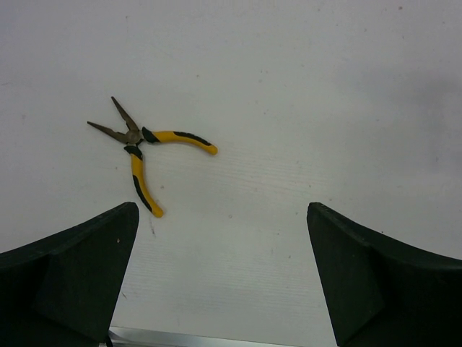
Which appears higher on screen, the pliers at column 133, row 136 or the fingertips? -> In the picture, the pliers at column 133, row 136 appears higher than the fingertips.
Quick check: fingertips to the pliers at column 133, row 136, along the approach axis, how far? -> 17.2 cm along the approach axis.
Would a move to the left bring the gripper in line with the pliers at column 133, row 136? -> yes
